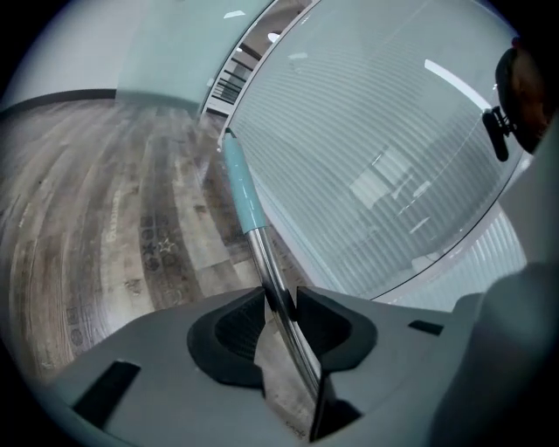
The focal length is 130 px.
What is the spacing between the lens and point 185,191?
0.38m

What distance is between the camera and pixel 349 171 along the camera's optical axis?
360 millimetres

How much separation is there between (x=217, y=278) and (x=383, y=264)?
1.516 feet

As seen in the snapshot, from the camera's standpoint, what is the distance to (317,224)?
17.86 inches

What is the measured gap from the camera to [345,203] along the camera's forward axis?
15.16 inches

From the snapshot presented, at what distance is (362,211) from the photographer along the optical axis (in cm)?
35.7

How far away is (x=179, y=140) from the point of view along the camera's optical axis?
53.2 cm

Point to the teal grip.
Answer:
(239,189)

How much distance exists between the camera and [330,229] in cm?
42.7

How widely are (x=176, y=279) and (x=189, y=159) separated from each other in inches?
20.48

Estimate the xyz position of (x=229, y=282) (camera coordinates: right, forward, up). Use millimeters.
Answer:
(-124, 292, -143)

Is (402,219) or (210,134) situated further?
(210,134)

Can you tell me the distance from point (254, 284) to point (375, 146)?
51.4 cm

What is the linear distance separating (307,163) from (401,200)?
1.043 ft

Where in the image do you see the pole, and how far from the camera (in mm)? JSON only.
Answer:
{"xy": [277, 296], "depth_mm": 94}

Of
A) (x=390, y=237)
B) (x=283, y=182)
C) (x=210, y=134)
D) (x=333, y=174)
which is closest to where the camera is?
(x=390, y=237)

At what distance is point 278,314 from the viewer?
9.3 centimetres

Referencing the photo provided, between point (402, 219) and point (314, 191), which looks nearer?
point (402, 219)

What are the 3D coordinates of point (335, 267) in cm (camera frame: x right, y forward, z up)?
(19.4, 43.1, -15.6)
